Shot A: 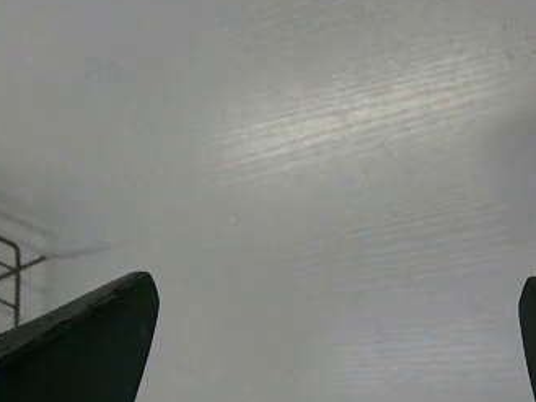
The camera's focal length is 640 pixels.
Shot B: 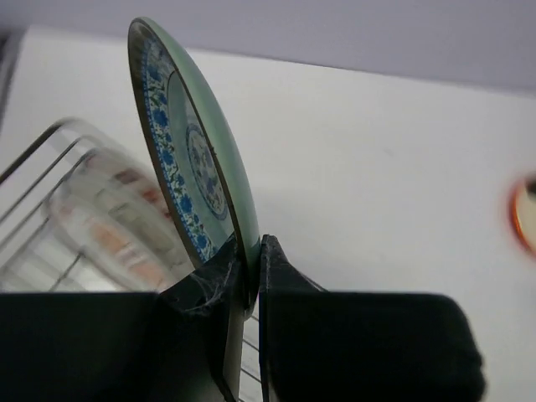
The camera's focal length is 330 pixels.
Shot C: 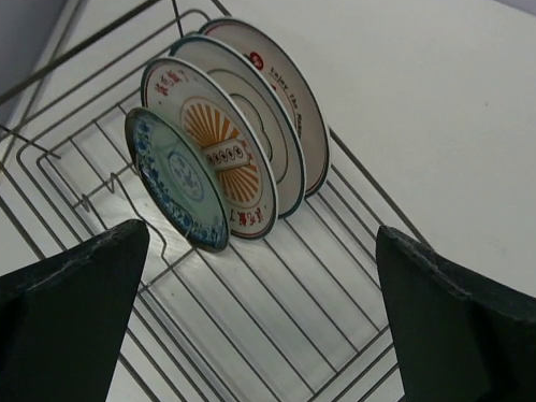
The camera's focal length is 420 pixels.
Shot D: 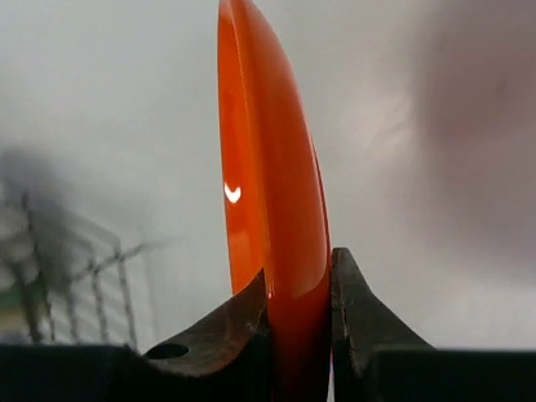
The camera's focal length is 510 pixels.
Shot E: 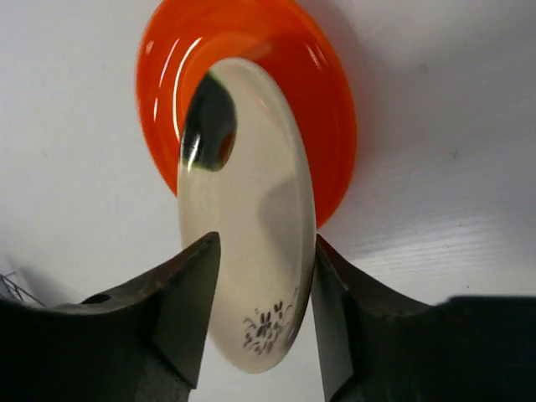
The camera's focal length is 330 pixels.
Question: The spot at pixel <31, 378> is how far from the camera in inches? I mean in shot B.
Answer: 1.2 inches.

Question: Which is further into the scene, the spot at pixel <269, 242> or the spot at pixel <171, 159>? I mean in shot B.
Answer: The spot at pixel <171, 159>.

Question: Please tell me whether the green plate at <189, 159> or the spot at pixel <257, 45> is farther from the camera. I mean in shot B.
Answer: The spot at pixel <257, 45>.

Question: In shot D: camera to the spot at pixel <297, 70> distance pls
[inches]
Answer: 11.4 inches.

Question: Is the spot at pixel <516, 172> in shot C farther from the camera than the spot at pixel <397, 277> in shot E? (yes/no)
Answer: Yes.

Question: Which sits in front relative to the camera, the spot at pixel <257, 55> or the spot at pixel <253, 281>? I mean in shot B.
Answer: The spot at pixel <253, 281>.

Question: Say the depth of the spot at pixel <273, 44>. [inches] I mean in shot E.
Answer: 6.2 inches.

